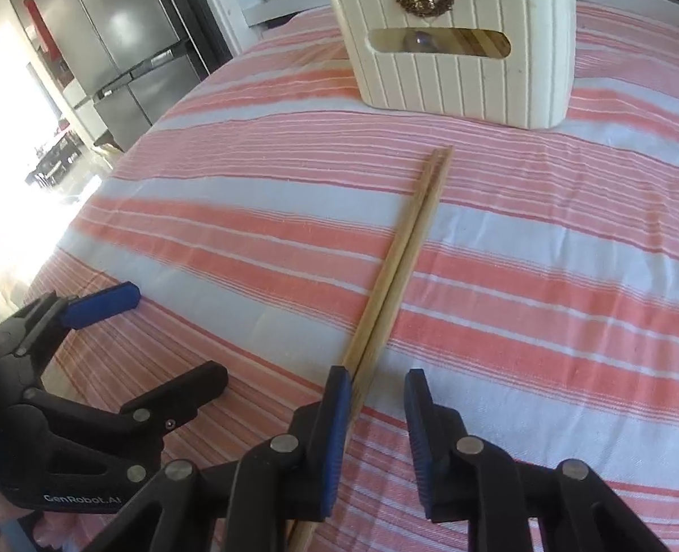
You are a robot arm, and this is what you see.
Which sits closer to the camera, the spot at pixel 518,282 or the spot at pixel 640,381, in this frame?
Answer: spot at pixel 640,381
Can you tell me which is farther away, the spot at pixel 253,77 or the spot at pixel 346,272?
Answer: spot at pixel 253,77
What's the 3D distance the spot at pixel 640,381 to the spot at pixel 253,77? I need it in inches. Roughly is fine. Digits only.
Answer: 18
The spot at pixel 493,405: more than 8 inches from the lens or not?
Answer: nope
How far away from the viewer does the spot at pixel 507,183 sit? I need it in inches. Roughly is fine. Digits only.
Answer: 7
I'd like to know the distance between the spot at pixel 493,405 and the spot at pixel 346,272. I need it in inches. Roughly is fine. Digits only.
Answer: 3
Between the spot at pixel 389,33 and the spot at pixel 507,183, how far is it? I need it in inches. Roughly is fine. Digits only.
Answer: 5
